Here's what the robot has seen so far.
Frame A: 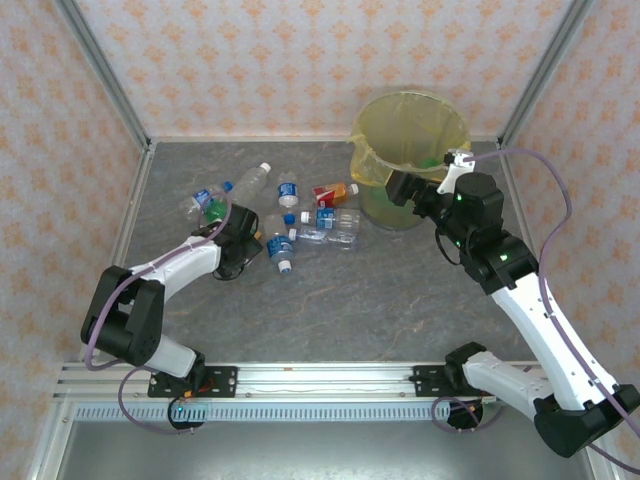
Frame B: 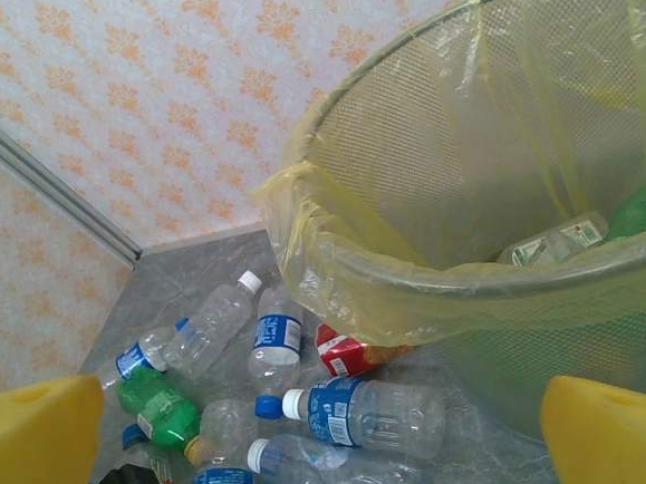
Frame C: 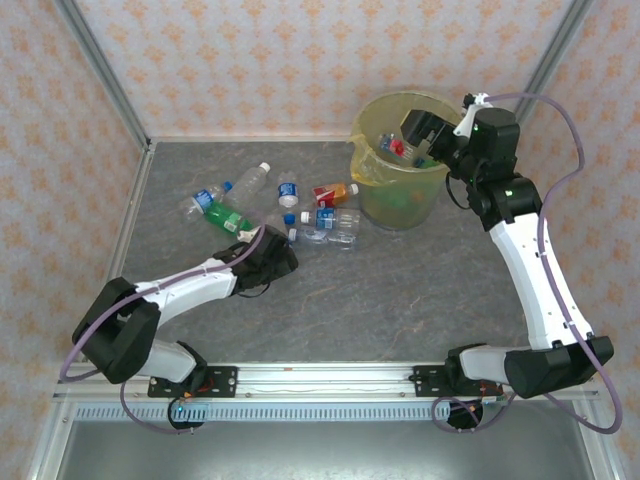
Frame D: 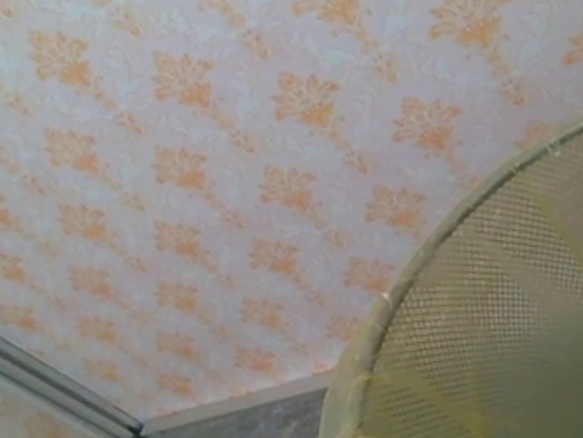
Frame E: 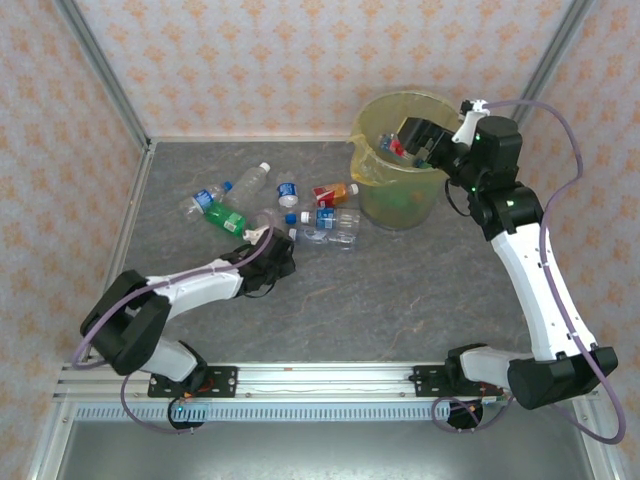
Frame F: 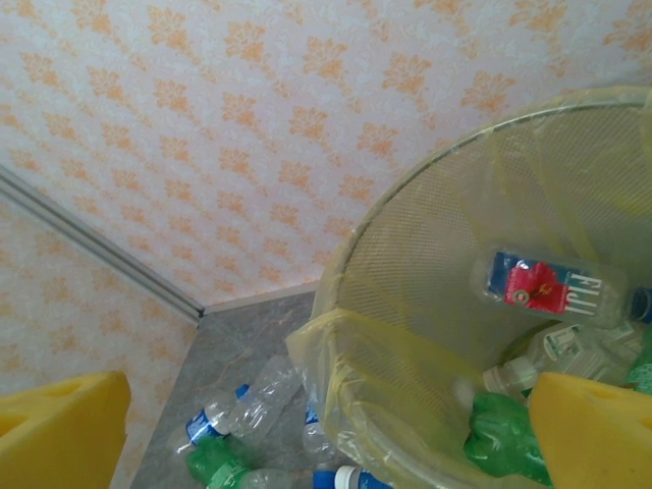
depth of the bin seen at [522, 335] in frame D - 337 millimeters
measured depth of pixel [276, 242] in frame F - 739 millimeters
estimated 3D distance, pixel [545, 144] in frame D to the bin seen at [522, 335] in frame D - 99 millimeters
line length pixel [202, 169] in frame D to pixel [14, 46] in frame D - 164 millimeters
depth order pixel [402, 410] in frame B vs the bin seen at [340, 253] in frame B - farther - pixel [402, 410] in frame B
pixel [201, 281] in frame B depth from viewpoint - 754 millimeters
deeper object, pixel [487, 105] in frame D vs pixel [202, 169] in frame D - pixel [202, 169] in frame D
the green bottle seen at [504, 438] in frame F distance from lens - 294 millimeters
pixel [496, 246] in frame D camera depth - 324 millimeters
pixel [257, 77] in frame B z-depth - 583 millimeters
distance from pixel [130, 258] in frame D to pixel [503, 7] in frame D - 452 millimeters
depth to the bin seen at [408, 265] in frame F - 344 millimeters
